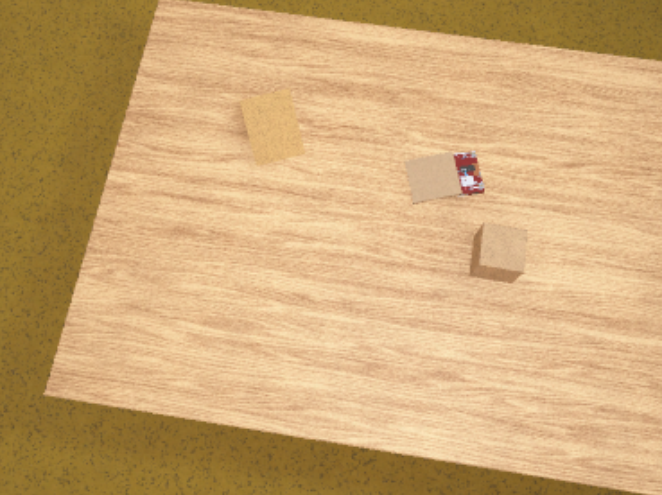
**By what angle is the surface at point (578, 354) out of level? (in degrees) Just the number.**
0

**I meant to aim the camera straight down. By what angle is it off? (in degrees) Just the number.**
16

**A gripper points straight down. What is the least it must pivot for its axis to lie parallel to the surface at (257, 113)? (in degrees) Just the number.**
56

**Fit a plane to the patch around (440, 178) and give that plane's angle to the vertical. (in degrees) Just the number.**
81

